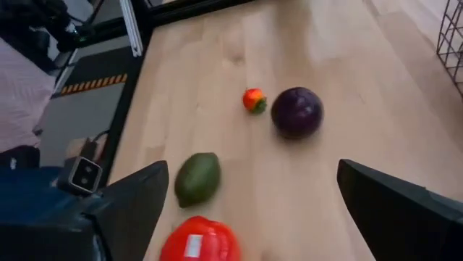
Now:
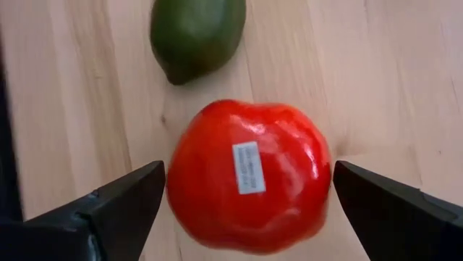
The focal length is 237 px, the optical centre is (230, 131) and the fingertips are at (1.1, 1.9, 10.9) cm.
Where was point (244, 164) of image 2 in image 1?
[194, 244]
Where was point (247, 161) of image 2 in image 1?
[195, 243]
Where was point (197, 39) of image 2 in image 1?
[190, 190]
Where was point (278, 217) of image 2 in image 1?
out of view
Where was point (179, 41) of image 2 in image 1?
[183, 190]
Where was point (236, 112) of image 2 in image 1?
[200, 222]
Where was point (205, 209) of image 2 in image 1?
out of view
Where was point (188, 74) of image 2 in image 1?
[187, 204]
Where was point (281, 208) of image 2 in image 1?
out of view
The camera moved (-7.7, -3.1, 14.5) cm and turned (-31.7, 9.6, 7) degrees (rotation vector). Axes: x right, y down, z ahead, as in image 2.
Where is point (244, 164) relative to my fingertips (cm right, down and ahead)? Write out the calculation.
In image 1: (194, 244)
Lens distortion: small
Without the rotation = (194, 244) rotated by (31.7, -9.6, -7) degrees = (162, 112)
Disparity in x = 162 - 244 = -82 px
Pixels from centre = 162 - 230 = -68 px
Depth = (focal length * move right - pixels from centre * move ahead) / disparity = (237 * (-7.7) - (-68) * 14.5) / (-82) = (-1824.9 - (-986)) / (-82) = -838.9 / (-82) = 10.2 cm
Right of the camera = (x - centre x) * depth / focal length = (244 - 230) * 10.2 / 237 = 0.6 cm
Down from the camera = (y - centre y) * depth / focal length = (164 - 131) * 10.2 / 237 = 1.4 cm
From the fingertips = (right, down, depth) - fingertips = (0.6, 1.4, 10.2) - (1.1, 1.9, 10.9) = (-0.5, -0.5, -0.7) cm
Between the fingers? yes
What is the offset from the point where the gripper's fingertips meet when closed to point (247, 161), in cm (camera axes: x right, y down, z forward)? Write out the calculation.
In image 1: (195, 243)
Lens distortion: small
Without the rotation = (195, 243) rotated by (31.7, -9.6, -7) degrees = (163, 111)
Disparity in x = 163 - 247 = -84 px
Pixels from centre = 163 - 230 = -67 px
Depth = (focal length * move right - pixels from centre * move ahead) / disparity = (237 * (-7.7) - (-67) * 14.5) / (-84) = (-1824.9 - (-971.5)) / (-84) = -853.4 / (-84) = 10.2 cm
Right of the camera = (x - centre x) * depth / focal length = (247 - 230) * 10.2 / 237 = 0.7 cm
Down from the camera = (y - centre y) * depth / focal length = (161 - 131) * 10.2 / 237 = 1.3 cm
From the fingertips = (right, down, depth) - fingertips = (0.7, 1.3, 10.2) - (1.1, 1.9, 10.9) = (-0.4, -0.6, -0.7) cm
Between the fingers? yes
